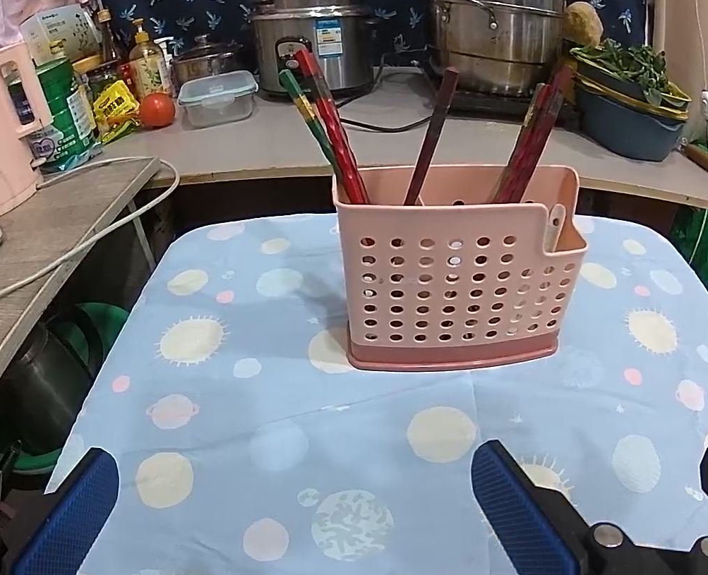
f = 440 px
Compute the depth of the spot at (594, 77) in camera coordinates.
Its depth is about 60.8 cm.
i need the depth for the spot at (194, 338)
Maybe 38.1 cm.
Next: depth of the spot at (47, 43) minus depth of the spot at (530, 540).
63.1 cm.
Which has the larger depth value, the spot at (350, 293) or the spot at (289, 552)?
Looks like the spot at (350, 293).
Is the spot at (217, 383) out past 44 cm from the camera? (Y/N)
N.
distance from the spot at (289, 552) to the spot at (47, 43)?
Roughly 110.6 cm.
